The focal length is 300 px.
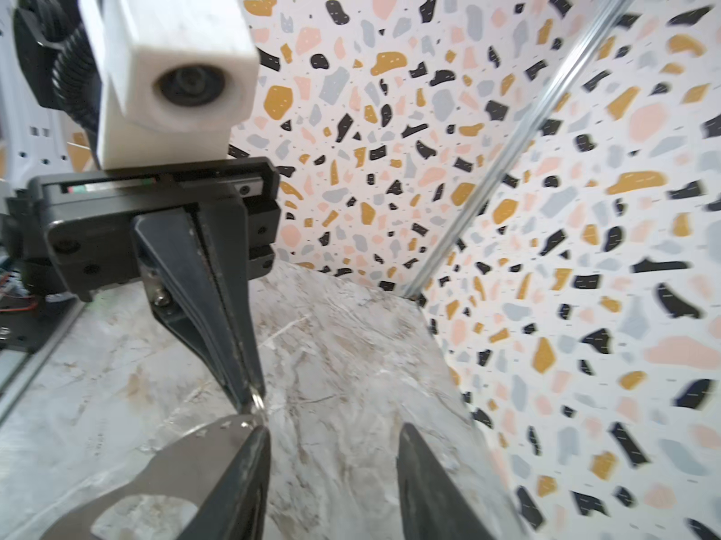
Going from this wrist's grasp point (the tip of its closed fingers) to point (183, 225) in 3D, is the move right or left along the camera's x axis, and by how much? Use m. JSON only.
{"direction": "left", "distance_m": 0.062}

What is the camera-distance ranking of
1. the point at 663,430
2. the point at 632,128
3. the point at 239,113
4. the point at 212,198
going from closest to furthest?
the point at 239,113, the point at 212,198, the point at 663,430, the point at 632,128

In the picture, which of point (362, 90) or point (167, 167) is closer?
point (167, 167)

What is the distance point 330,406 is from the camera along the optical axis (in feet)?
1.627

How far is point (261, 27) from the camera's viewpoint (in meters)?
0.553

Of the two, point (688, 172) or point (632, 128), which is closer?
point (688, 172)

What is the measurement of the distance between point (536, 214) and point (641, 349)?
30.3 cm

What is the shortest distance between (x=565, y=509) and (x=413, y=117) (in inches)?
28.82

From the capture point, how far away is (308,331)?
0.600 m

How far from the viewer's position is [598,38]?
2.170ft

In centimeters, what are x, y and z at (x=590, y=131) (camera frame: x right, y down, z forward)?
(44.8, -25.7, 63.9)

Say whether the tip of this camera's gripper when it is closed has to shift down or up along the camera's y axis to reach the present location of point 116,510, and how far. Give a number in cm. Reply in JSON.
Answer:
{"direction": "down", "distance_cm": 17.3}

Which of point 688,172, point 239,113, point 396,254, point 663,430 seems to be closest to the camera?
point 239,113

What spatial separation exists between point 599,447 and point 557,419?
2.47 inches

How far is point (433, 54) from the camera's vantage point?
642 mm

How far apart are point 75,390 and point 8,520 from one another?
4.70 inches

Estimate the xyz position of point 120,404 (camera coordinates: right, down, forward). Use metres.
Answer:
(-0.292, 0.153, 0.344)

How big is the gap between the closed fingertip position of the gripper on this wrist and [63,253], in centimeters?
11.5

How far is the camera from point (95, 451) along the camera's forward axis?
0.991 feet

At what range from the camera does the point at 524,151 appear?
75.9 centimetres

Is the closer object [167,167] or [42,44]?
[167,167]

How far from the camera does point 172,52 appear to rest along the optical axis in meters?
0.066

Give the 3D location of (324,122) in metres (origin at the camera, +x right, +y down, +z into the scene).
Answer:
(-0.083, -0.305, 0.664)

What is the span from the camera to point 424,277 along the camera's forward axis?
3.033ft

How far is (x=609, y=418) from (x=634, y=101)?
0.514m

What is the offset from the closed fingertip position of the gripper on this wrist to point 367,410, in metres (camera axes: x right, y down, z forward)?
(0.018, 0.178, 0.437)

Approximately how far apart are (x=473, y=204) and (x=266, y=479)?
83.0 cm
